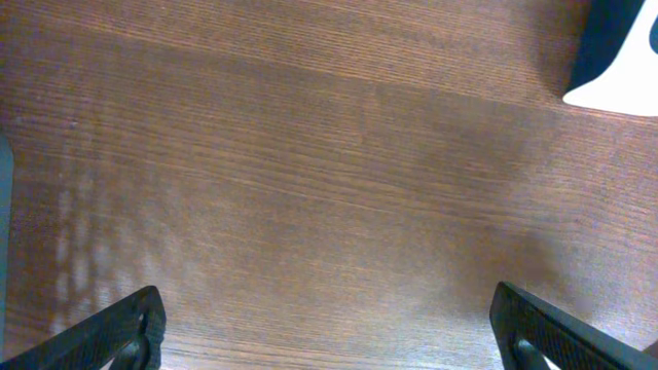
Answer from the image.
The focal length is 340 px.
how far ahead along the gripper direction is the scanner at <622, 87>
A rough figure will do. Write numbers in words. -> Six inches
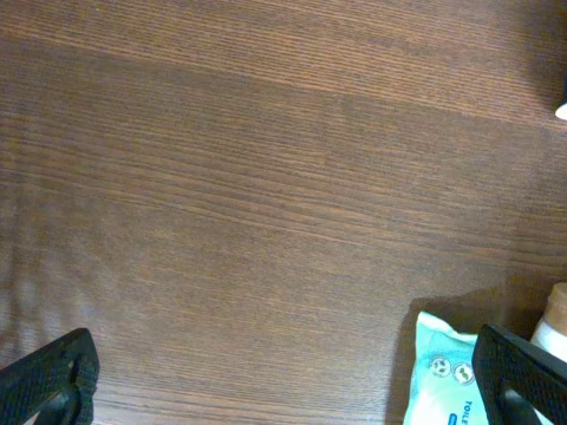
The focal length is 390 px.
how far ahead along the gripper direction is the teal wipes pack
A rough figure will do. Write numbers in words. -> Five inches
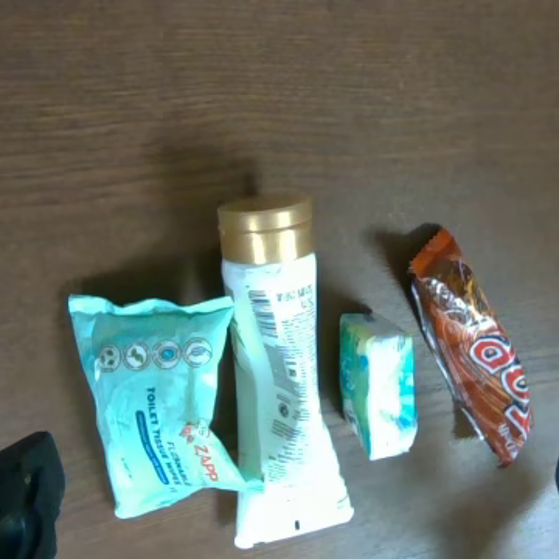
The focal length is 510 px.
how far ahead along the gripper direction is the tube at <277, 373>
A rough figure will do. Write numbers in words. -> Six inches
